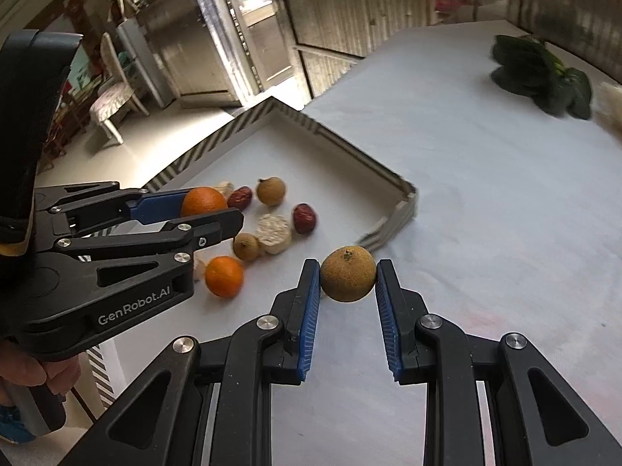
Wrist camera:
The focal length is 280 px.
To be at the orange near column 225, row 271, must the small brown round fruit near column 349, row 269 go farther from the camera or closer to it? -> Farther.
To place the small brown round fruit near column 349, row 269 at the orange near column 225, row 271, which direction across the image would it travel, left or right? -> Left.
Is the small brown round fruit near column 349, row 269 narrow enough relative to a 4.8 cm gripper opening? -> Yep.
